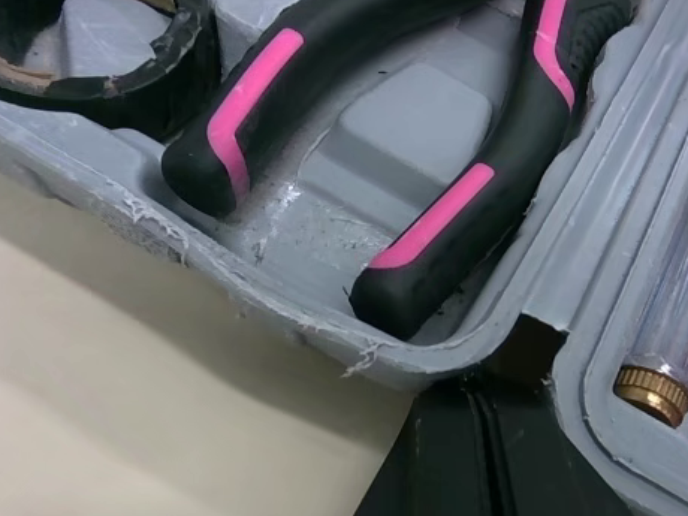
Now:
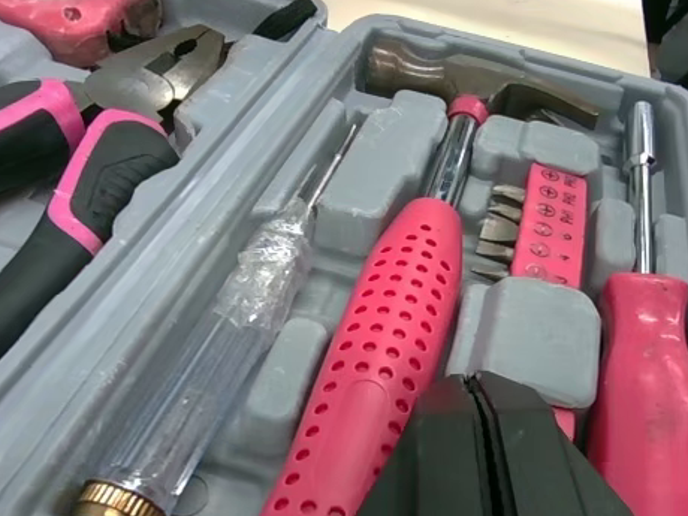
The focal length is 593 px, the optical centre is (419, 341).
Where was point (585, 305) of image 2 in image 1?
out of view
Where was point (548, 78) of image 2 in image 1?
out of view
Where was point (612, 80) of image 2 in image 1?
out of view
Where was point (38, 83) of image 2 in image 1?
out of view
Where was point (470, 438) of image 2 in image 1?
on the gripper
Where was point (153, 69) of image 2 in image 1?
out of view
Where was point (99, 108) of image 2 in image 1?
out of view
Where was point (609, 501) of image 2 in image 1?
on the gripper
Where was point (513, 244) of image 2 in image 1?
out of view
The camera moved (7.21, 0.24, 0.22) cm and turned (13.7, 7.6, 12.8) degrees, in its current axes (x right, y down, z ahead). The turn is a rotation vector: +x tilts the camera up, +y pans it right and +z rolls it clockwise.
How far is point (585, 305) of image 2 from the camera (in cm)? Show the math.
Match in image 1: out of view, so can't triangulate
Estimated depth ≈ 12.7 cm
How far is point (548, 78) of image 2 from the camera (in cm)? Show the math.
Match in image 1: out of view, so can't triangulate
Estimated depth ≈ 19.4 cm
